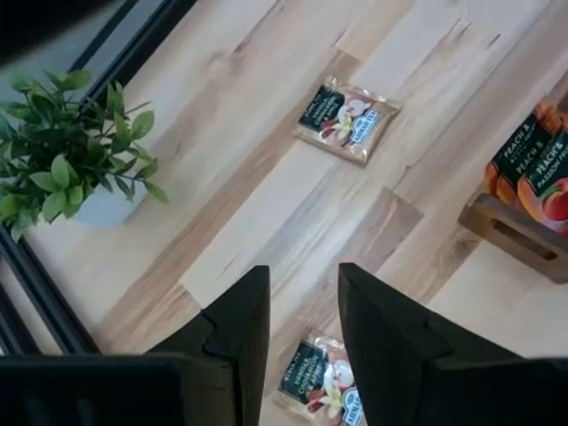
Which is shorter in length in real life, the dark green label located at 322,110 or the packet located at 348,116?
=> dark green label
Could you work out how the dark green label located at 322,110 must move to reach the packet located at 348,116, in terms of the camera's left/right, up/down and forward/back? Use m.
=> right 0.021 / down 0.008 / back 0.012
